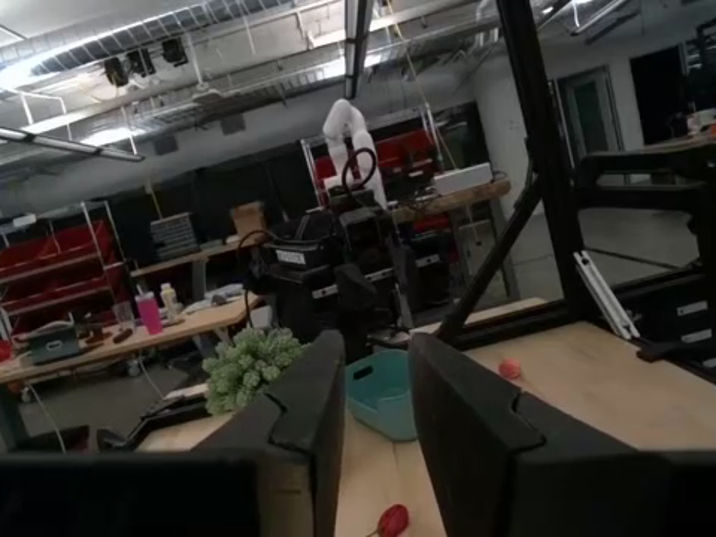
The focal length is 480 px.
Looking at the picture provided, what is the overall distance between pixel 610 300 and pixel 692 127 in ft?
16.688

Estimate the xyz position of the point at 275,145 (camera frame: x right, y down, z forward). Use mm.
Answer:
(-858, -1264, 4939)

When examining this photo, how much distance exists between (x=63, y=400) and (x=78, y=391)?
5.87 inches

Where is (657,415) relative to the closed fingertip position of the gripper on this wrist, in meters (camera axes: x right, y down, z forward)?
(0.289, 0.124, 0.375)

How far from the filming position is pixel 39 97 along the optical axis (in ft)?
13.779

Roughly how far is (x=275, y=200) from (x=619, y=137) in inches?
139.76

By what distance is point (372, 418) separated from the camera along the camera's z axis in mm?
585

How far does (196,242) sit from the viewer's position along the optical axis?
4.691m

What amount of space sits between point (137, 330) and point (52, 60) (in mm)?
2651

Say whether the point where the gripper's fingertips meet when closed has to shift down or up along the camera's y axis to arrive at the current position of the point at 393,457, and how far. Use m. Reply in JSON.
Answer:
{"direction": "down", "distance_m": 0.184}

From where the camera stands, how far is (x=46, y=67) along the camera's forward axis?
11.893ft

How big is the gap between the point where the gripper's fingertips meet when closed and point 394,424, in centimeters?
47.7

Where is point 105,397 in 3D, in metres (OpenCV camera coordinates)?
(-1.874, 0.955, 3.453)

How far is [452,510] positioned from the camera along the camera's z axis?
80 mm

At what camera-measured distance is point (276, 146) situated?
4.941 m

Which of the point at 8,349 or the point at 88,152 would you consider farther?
the point at 88,152

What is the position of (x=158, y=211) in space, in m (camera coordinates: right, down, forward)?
(-2.001, -0.576, 4.741)

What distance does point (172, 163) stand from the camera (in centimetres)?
477.7

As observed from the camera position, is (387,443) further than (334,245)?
No

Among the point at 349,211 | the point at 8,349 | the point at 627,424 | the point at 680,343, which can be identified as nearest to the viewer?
the point at 627,424

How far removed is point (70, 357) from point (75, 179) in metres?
3.209

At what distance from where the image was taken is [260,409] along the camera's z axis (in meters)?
0.068

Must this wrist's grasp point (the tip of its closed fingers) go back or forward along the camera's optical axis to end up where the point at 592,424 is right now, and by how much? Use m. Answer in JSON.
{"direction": "forward", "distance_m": 0.385}

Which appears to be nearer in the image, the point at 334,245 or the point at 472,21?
the point at 334,245

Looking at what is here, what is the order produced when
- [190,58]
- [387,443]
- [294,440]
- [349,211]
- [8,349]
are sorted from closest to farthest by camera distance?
[294,440], [387,443], [349,211], [8,349], [190,58]

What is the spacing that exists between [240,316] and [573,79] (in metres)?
4.532

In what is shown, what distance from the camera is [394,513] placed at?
16.32 inches
